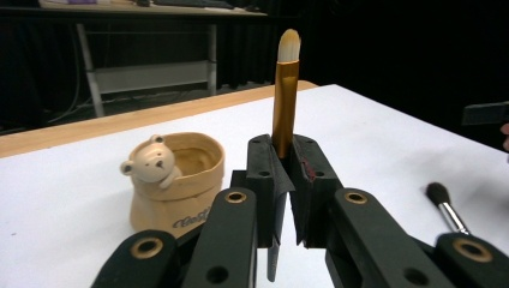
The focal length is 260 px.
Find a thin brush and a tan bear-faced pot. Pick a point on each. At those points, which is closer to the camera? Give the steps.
Thin brush: pixel (285, 101), depth ≈ 9.7 cm
Tan bear-faced pot: pixel (181, 180), depth ≈ 19.3 cm
Comparison: 9.7 < 19.3
Closer: thin brush
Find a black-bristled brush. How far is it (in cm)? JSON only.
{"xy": [445, 204], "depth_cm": 29.6}
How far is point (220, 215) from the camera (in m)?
0.064
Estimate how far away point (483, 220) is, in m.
0.298
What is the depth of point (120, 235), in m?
0.234
